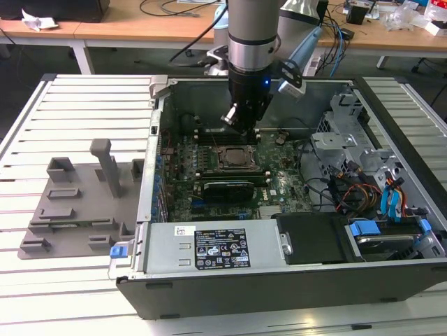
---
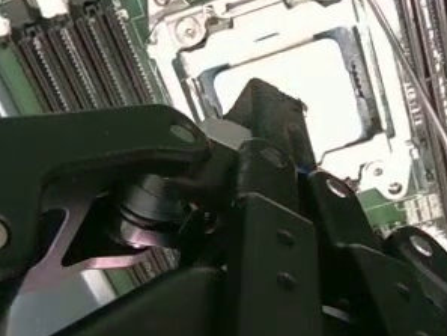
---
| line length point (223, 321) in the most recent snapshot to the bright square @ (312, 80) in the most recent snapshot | 13.4 cm. |
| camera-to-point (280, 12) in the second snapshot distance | 18.9 cm. |
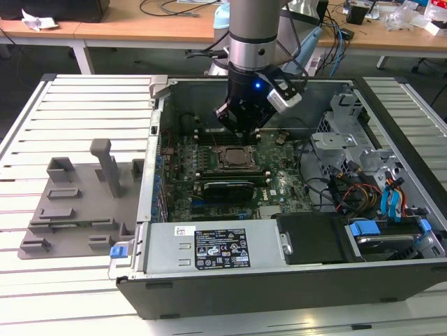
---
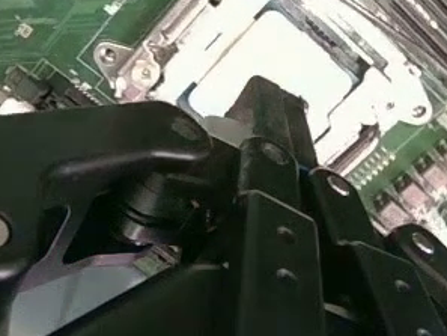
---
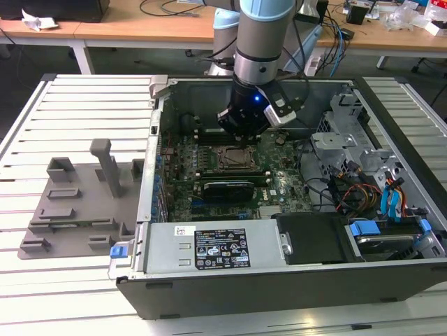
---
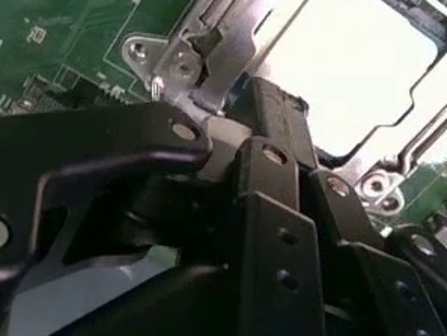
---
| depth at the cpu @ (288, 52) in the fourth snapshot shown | 19.3 cm. |
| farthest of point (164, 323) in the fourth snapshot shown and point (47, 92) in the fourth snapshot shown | Point (47, 92) in the fourth snapshot shown. |
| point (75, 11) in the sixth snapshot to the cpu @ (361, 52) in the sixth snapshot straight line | 7.9 cm. |
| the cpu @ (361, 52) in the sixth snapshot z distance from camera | 16.0 cm. |
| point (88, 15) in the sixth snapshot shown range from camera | 16.2 cm. |
